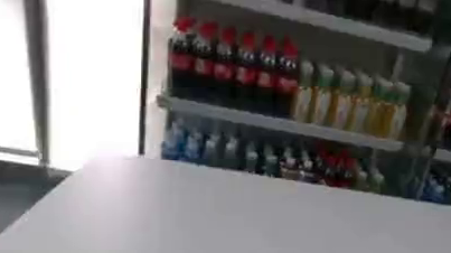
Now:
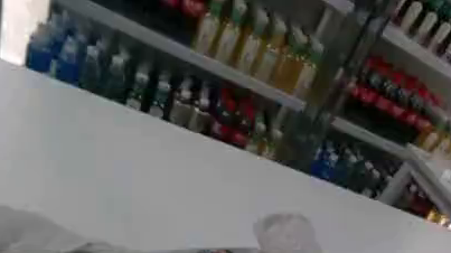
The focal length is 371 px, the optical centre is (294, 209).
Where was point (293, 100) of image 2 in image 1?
[390, 142]
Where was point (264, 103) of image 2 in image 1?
[362, 152]
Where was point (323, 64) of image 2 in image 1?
[412, 102]
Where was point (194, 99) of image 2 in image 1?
[298, 163]
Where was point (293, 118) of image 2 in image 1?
[392, 159]
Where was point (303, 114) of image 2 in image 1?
[402, 154]
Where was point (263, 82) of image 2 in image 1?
[359, 133]
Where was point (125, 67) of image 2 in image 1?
[237, 151]
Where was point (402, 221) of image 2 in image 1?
out of view
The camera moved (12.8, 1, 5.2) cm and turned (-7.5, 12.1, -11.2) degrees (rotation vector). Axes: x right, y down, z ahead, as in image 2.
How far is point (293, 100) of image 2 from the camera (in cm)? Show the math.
Match in image 1: (390, 142)
Lens distortion: small
With the camera's turn undone = (390, 142) rotated by (7.5, -12.1, 11.2) degrees = (327, 106)
Disparity in x = 327 - 293 = 34 px
Pixels from centre = 327 - 294 = 33 px
Depth = (focal length * move right - pixels from centre * move ahead) / disparity = (371 * 12.8 - 33 * 5.2) / 34 = (4748.8 - 171.6) / 34 = 4577.2 / 34 = 134.6 cm
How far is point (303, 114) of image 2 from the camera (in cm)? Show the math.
Match in image 1: (402, 154)
Lens distortion: small
With the camera's turn undone = (402, 154) rotated by (7.5, -12.1, 11.2) degrees = (336, 121)
Disparity in x = 336 - 303 = 33 px
Pixels from centre = 336 - 294 = 42 px
Depth = (focal length * move right - pixels from centre * move ahead) / disparity = (371 * 12.8 - 42 * 5.2) / 33 = (4748.8 - 218.4) / 33 = 4530.4 / 33 = 137.3 cm
